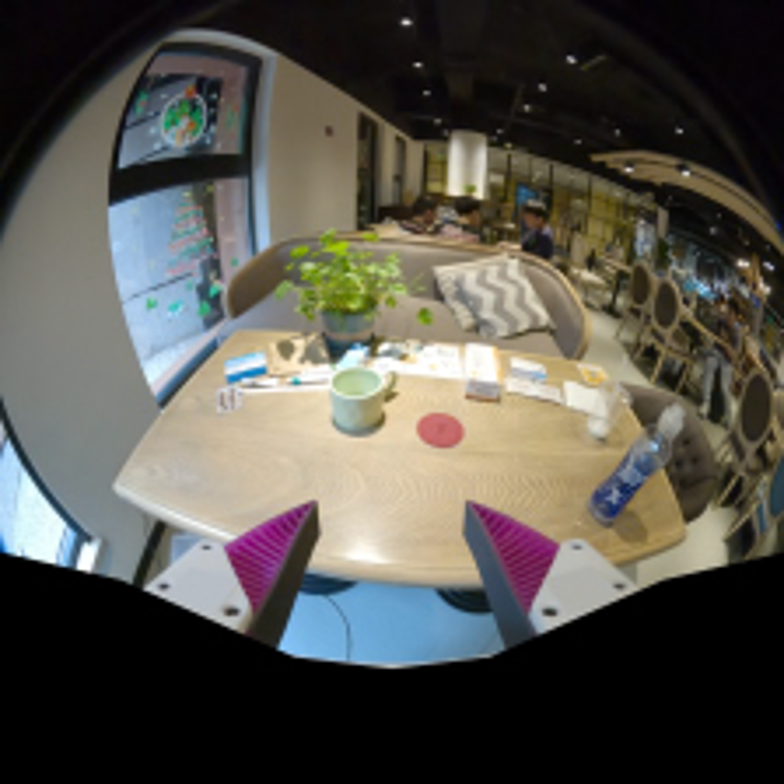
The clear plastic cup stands 11.4 cm high.
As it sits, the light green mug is 7.9 cm tall.
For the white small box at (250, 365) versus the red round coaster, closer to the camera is the red round coaster.
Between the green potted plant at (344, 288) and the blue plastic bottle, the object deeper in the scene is the green potted plant.
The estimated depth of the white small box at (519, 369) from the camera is 72.9 cm.
